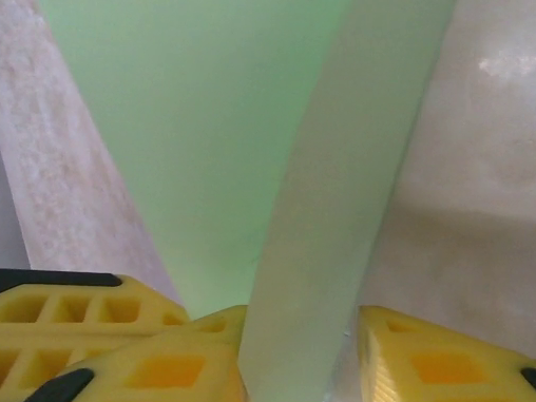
The paper near 360,116 within 3 centimeters of the fingers' ends? no
